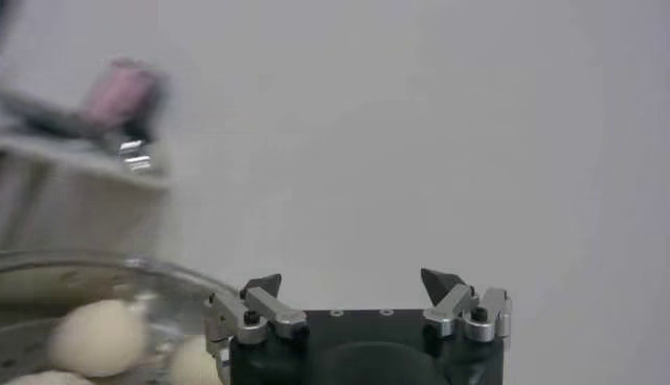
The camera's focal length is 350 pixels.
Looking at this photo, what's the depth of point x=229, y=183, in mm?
805mm
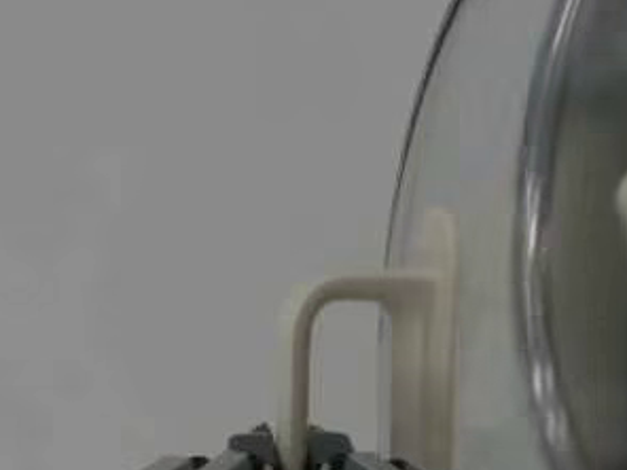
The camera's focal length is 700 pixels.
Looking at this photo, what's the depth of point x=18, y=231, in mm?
504mm
